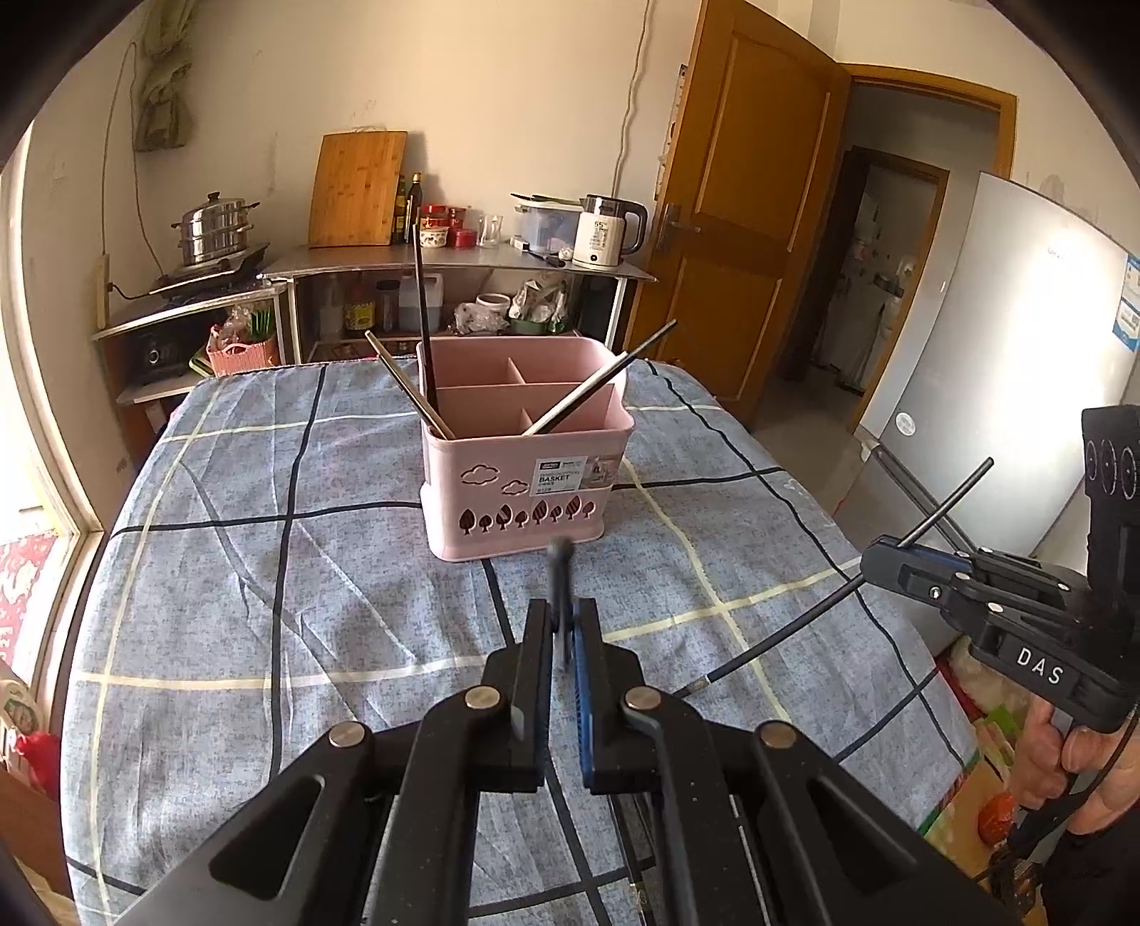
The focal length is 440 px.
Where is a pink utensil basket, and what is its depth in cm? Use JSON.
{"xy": [496, 493], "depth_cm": 30.9}
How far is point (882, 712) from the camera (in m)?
0.264
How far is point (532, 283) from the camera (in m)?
1.407
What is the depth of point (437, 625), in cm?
28.1
